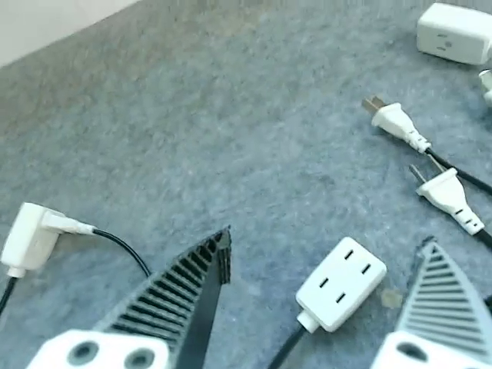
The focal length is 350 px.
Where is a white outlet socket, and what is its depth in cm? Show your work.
Location: (338, 285)
Edges: (303, 327), (368, 251)
Apparent size = √((368 - 303)² + (327 - 251)²) = 100 px
Real size ≈ 5.7 cm
Distance = focal length × real size / apparent size = 350 × 5.7 / 100 = 19.9 cm
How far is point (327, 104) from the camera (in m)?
0.274
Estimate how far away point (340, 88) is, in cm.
27.7
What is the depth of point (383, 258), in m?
0.213
